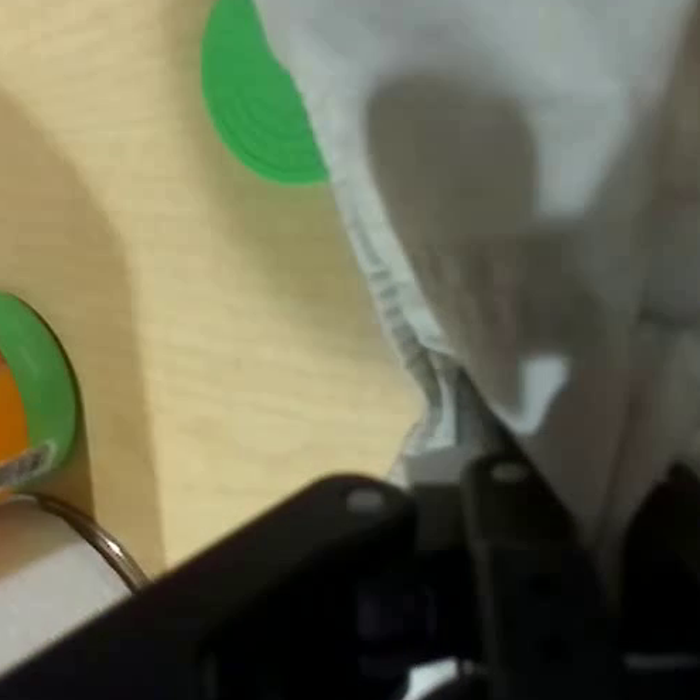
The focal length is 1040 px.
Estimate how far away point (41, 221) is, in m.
0.432
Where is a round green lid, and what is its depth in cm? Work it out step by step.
Location: (251, 92)
Edge pixels: (211, 10), (289, 183)
Size in the image = √((289 - 211)² + (183 - 10)²) = 190 px
Actual size ≈ 6.1 cm
Distance from the camera = focal length × actual size / size in the image = 1040 × 6.1 / 190 = 33.4 cm
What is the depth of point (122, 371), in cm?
42.9
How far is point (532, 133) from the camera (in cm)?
12.7
